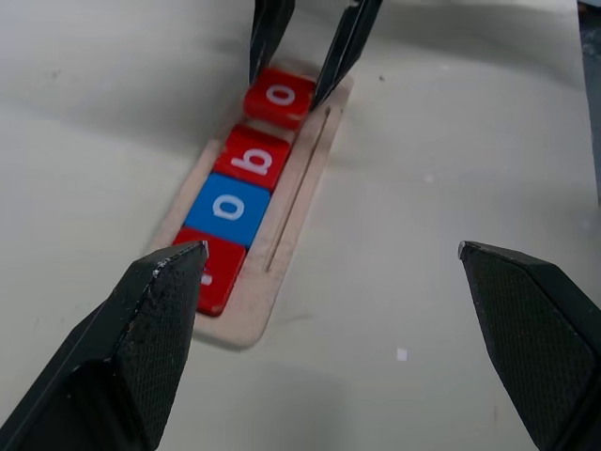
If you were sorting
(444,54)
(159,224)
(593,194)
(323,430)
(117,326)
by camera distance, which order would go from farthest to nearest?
(444,54) → (593,194) → (159,224) → (323,430) → (117,326)

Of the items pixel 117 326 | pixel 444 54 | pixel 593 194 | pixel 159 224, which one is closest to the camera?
pixel 117 326

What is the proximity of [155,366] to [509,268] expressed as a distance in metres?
0.075

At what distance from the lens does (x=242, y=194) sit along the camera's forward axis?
0.176m

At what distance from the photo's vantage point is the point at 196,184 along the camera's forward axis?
0.180 m

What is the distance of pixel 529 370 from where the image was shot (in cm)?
7.3

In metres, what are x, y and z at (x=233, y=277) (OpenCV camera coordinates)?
(-0.028, 0.021, 0.156)

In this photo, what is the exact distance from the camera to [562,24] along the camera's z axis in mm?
282

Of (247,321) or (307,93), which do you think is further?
(307,93)

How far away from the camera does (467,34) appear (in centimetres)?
26.1

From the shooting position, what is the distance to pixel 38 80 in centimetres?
19.8

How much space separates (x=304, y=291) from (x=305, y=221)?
35mm

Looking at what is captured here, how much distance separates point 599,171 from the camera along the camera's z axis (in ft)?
0.701

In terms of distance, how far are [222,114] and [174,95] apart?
1.17 inches

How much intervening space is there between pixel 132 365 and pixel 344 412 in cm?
10.2

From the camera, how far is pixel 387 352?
153mm

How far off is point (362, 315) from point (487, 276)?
78 mm

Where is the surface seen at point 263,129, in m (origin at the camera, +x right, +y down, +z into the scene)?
(-0.019, -0.052, 0.196)

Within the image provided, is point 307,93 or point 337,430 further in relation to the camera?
point 307,93

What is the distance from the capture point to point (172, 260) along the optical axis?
0.264ft

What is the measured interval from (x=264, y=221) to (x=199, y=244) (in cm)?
7.7

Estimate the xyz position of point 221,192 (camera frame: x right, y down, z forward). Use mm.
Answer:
(-37, -16, 175)
